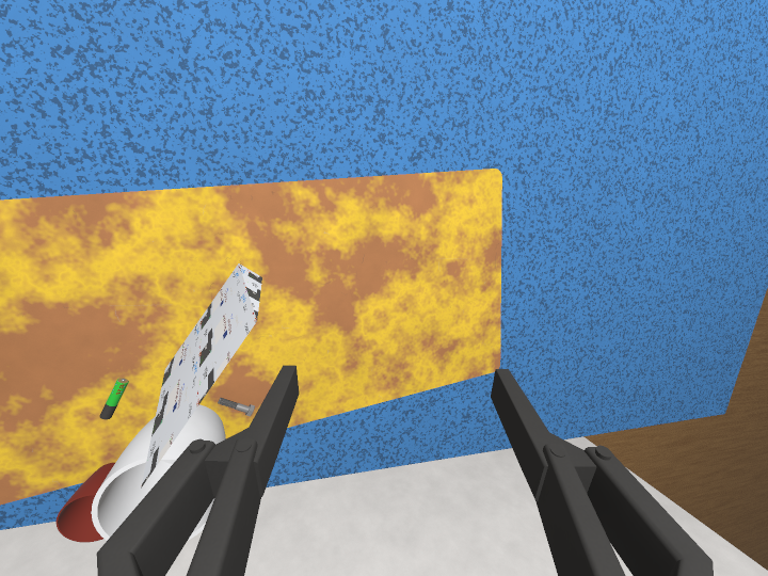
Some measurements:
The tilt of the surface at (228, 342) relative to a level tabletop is 80°.
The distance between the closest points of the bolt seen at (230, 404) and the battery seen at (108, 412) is 90 millimeters.
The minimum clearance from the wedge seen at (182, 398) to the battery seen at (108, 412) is 34 millimeters.
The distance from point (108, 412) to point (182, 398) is 158 millimeters.
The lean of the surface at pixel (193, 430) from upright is 3°.
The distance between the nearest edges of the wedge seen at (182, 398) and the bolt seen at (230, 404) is 37 millimeters.
